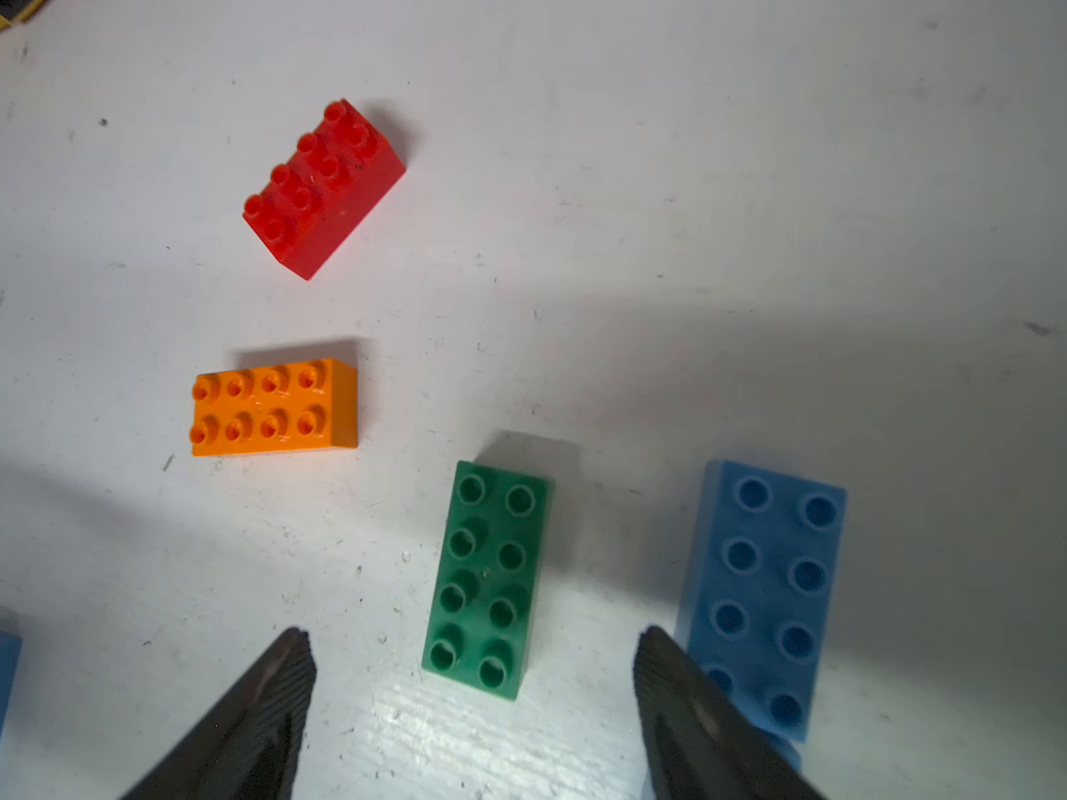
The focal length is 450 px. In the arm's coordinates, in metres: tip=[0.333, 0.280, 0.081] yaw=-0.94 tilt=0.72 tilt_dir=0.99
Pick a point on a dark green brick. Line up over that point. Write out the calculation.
Dark green brick: pixel (487, 579)
Where the gripper would land: (521, 600)
Offset right in the picture ≈ -0.009 m
Offset up in the picture ≈ 0.006 m
Picture right, in the arm's axes = (cos(yaw), sin(yaw)) = (cos(-0.94), sin(-0.94)) = (0.590, -0.808)
Picture up, in the arm's axes = (-sin(yaw), cos(yaw)) = (0.808, 0.590)
Move = offset right × picture right + offset up × picture up = -0.009 × (0.590, -0.808) + 0.006 × (0.808, 0.590) = (0.000, 0.011) m
Goal = tip + move = (0.333, 0.280) + (0.000, 0.011) = (0.333, 0.291) m
Distance to move = √(0.000² + 0.011²) = 0.011 m
Lined up before moving (within 0.02 m)? 0.011 < 0.02, so yes
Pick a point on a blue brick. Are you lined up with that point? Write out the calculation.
Blue brick: pixel (764, 595)
Where the gripper would land: (521, 600)
Offset right in the picture ≈ 0.069 m
Offset up in the picture ≈ 0.006 m
Picture right, in the arm's axes = (cos(yaw), sin(yaw)) = (cos(-0.94), sin(-0.94)) = (0.590, -0.808)
Picture up, in the arm's axes = (-sin(yaw), cos(yaw)) = (0.808, 0.590)
Move = offset right × picture right + offset up × picture up = 0.069 × (0.590, -0.808) + 0.006 × (0.808, 0.590) = (0.046, -0.052) m
Goal = tip + move = (0.333, 0.280) + (0.046, -0.052) = (0.379, 0.228) m
Distance to move = √(0.046² + (-0.052)²) = 0.069 m
Lined up (within 0.02 m)? 0.069 ≥ 0.02, so no
